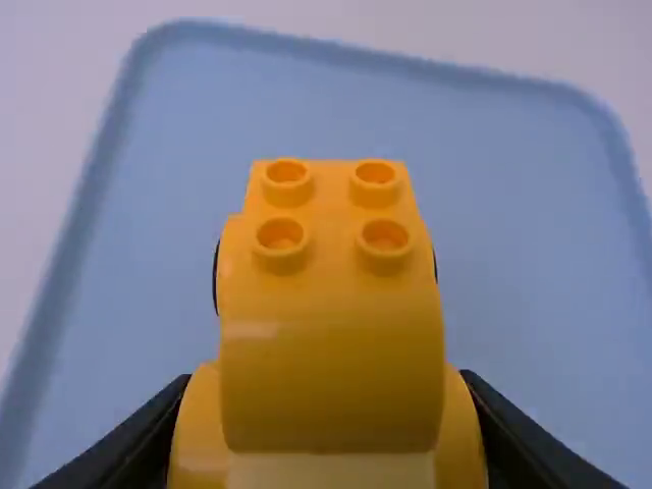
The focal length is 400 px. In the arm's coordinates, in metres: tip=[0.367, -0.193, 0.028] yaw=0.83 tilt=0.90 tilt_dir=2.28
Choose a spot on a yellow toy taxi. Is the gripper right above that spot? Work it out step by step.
Yellow toy taxi: at (331, 377)
Where the gripper would land: (330, 395)
Gap right in the picture ≈ -0.005 m
Gap up in the picture ≈ 0.000 m
Picture right, in the arm's axes = (cos(yaw), sin(yaw)) = (cos(0.83), sin(0.83)) = (0.675, 0.738)
Picture up, in the arm's axes = (-sin(yaw), cos(yaw)) = (-0.738, 0.675)
Move = gap right × picture right + gap up × picture up = -0.005 × (0.675, 0.738) + 0.000 × (-0.738, 0.675) = (-0.003, -0.004) m
Goal = tip + move = (0.367, -0.193) + (-0.003, -0.004) = (0.364, -0.197) m
Distance to move = √((-0.003)² + (-0.004)²) = 0.005 m
Lined up (within 0.02 m)? 0.005 < 0.02, so yes
